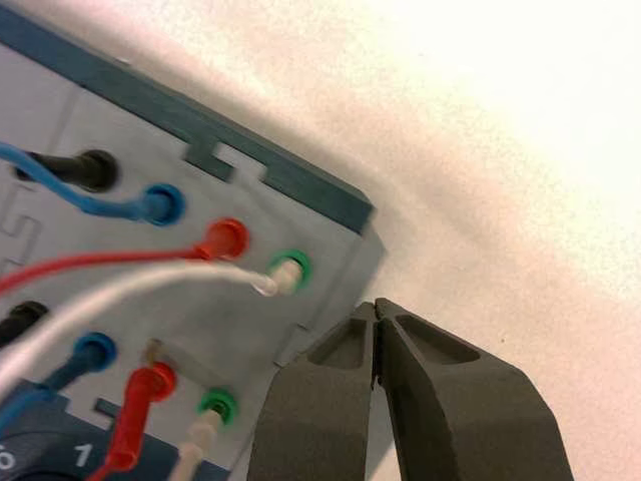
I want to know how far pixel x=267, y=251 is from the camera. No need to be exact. I'd estimate 17 centimetres.
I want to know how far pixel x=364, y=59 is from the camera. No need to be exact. I'd estimate 21 centimetres.
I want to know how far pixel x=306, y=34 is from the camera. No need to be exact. I'd estimate 21 centimetres.
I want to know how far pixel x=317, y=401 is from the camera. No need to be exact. I'd estimate 7 centimetres.
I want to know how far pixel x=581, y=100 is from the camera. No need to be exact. I'd estimate 20 centimetres.
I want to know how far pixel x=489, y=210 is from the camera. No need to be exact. I'd estimate 22 centimetres.
